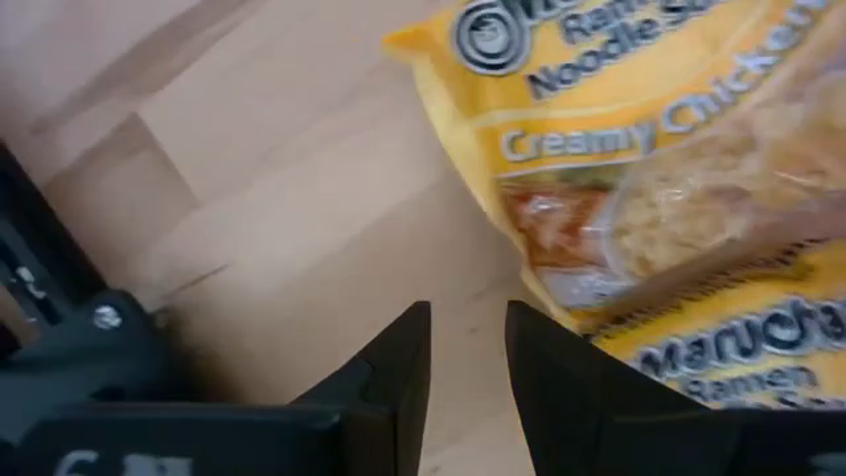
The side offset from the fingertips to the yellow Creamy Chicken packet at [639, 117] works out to 51 millimeters right.
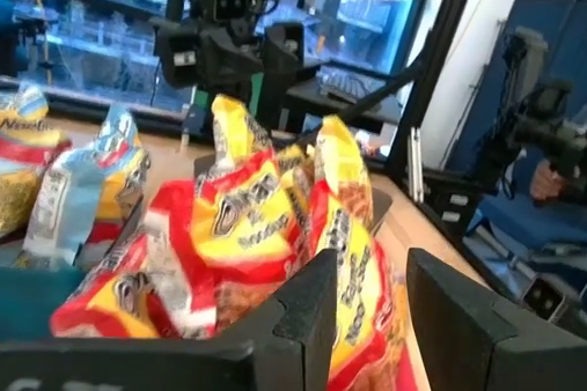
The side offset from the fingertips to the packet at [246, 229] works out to 59 millimeters left.
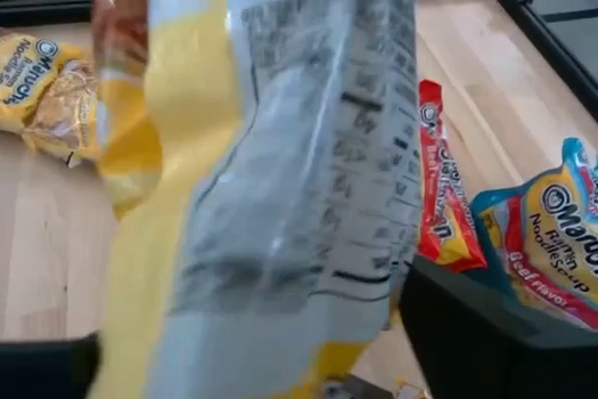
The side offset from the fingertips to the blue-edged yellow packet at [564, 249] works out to 180 millimeters right.
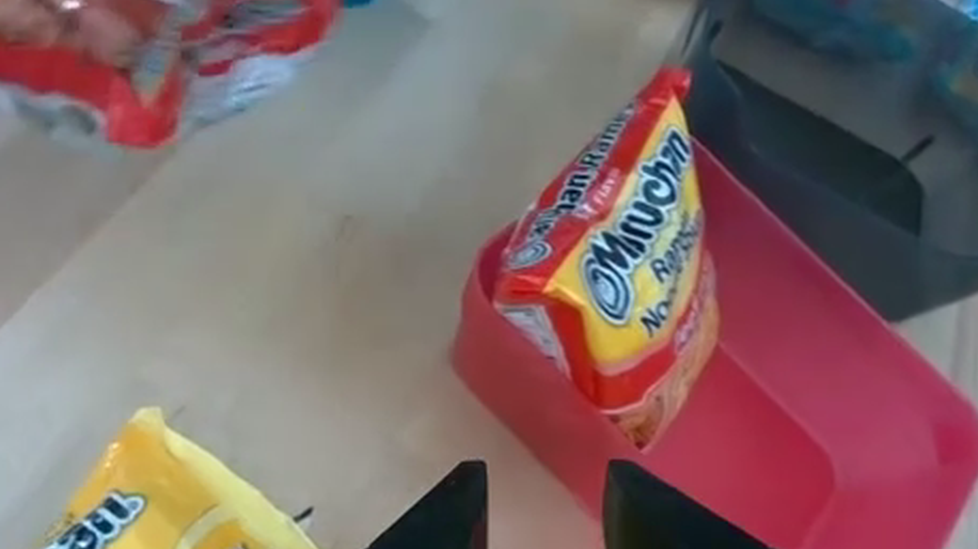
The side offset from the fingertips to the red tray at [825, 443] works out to 152 millimeters right.
